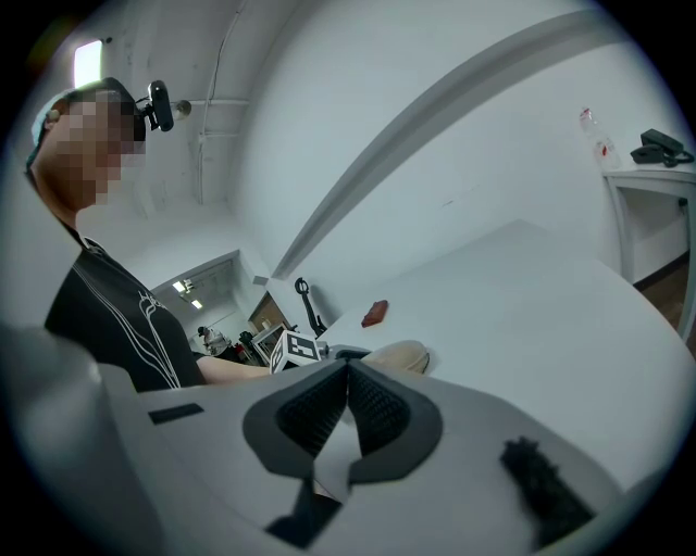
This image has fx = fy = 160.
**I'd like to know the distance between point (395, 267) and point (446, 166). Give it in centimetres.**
Around 64.7 centimetres, point to point.

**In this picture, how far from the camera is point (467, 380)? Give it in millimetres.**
The depth is 178 millimetres.

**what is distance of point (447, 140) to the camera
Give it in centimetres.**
Somewhere near 57.0 centimetres.

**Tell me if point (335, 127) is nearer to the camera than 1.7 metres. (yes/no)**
yes

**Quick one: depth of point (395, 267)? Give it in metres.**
1.047 metres, roughly.

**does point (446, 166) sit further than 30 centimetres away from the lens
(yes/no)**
yes

